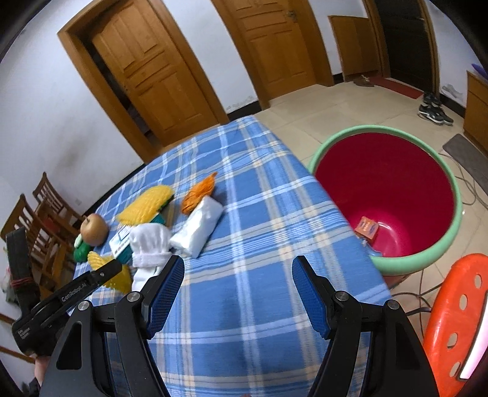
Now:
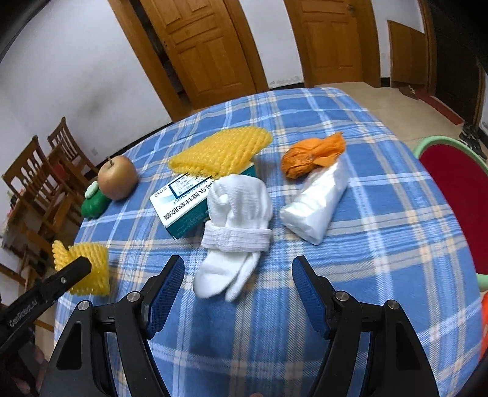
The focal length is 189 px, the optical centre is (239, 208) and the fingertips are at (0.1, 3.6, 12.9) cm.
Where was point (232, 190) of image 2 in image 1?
[137, 234]
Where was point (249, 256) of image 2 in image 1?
[156, 269]
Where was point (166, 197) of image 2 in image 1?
[116, 241]
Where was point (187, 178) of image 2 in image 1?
[126, 228]
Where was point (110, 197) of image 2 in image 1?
[92, 244]
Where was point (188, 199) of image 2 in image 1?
[125, 240]
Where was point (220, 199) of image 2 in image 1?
[133, 240]
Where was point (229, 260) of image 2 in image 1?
[147, 272]
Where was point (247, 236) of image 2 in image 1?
[151, 257]
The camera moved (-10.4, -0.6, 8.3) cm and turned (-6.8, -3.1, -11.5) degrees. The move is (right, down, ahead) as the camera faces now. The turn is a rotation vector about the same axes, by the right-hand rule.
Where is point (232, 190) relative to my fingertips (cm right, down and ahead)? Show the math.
Same point in image 1: (137, 234)
Lens distortion: too large to triangulate
Depth ≈ 11.8 cm
Right of the camera = (x - centre x) · depth / focal length = (232 - 239) · 11.8 / 189 = -0.4 cm
Down from the camera = (y - centre y) · depth / focal length = (190 - 208) · 11.8 / 189 = -1.1 cm
From the fingertips = (right, down, depth) - fingertips = (-0.4, -1.1, 11.8) - (0.1, 3.6, 12.9) = (-0.5, -4.7, -1.1) cm
Between the fingers? no
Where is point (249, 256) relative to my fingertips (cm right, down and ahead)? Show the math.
Same point in image 1: (156, 269)
Lens distortion: too large to triangulate
Depth ≈ 12.4 cm
Right of the camera = (x - centre x) · depth / focal length = (249 - 239) · 12.4 / 189 = 0.7 cm
Down from the camera = (y - centre y) · depth / focal length = (256 - 208) · 12.4 / 189 = 3.1 cm
From the fingertips = (right, down, depth) - fingertips = (0.7, 3.1, 12.4) - (0.1, 3.6, 12.9) = (0.6, -0.5, -0.5) cm
Between the fingers? yes
